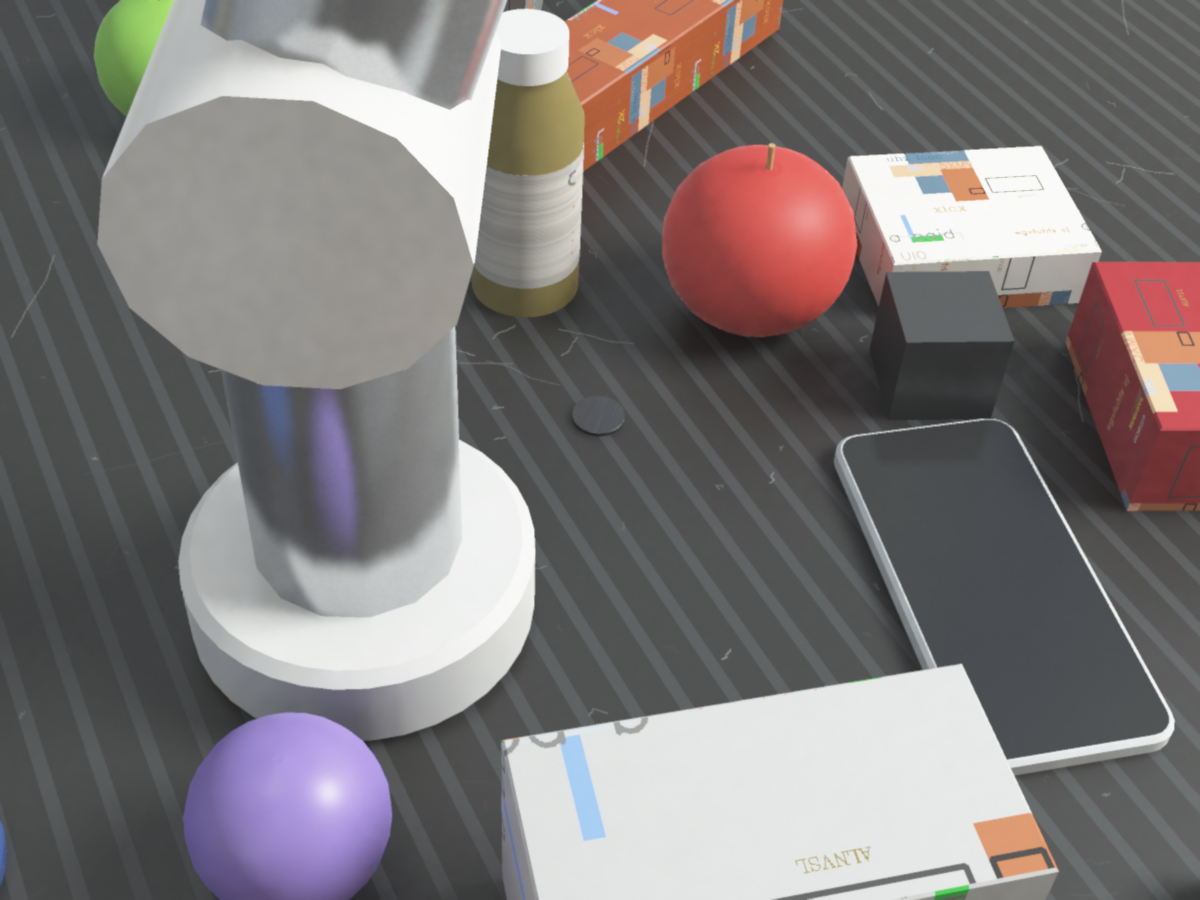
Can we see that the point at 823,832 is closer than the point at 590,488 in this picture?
Yes

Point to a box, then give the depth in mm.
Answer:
(971, 221), 645 mm

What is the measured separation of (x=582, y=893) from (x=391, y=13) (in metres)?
0.208

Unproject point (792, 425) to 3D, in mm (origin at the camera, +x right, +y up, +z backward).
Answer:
(73, 9, -600)

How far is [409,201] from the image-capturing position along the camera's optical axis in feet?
1.161

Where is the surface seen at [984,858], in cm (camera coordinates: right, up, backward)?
(9.5, -10.1, -39.4)

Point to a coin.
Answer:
(598, 416)

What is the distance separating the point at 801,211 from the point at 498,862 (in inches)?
10.32

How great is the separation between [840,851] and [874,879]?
0.42 inches

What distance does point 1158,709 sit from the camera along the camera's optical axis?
1.657 ft

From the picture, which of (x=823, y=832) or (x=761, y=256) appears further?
(x=761, y=256)

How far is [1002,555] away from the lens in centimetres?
54.7

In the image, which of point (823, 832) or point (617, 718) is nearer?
point (823, 832)

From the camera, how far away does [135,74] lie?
2.213ft

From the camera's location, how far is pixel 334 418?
0.423 meters

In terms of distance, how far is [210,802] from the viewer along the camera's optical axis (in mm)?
422

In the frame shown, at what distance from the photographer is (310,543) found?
460 millimetres

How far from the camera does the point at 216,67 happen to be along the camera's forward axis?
346 mm

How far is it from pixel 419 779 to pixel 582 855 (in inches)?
4.27
